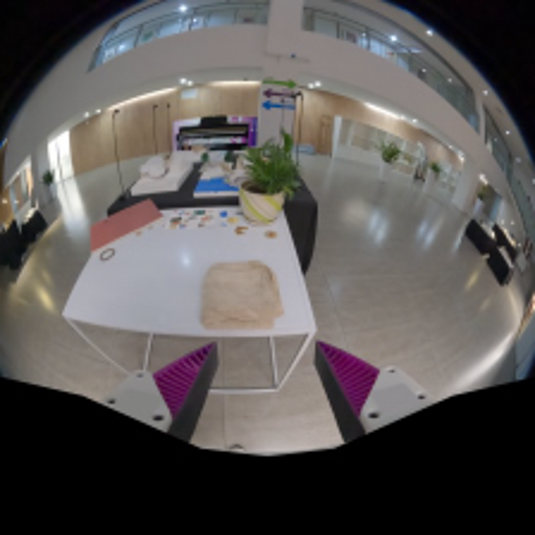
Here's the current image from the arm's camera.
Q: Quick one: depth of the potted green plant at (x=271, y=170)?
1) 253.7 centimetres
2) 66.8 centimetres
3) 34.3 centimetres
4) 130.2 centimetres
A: 2
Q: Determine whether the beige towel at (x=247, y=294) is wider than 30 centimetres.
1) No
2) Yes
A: 1
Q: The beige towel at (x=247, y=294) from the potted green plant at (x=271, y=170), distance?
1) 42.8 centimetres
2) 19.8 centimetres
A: 1
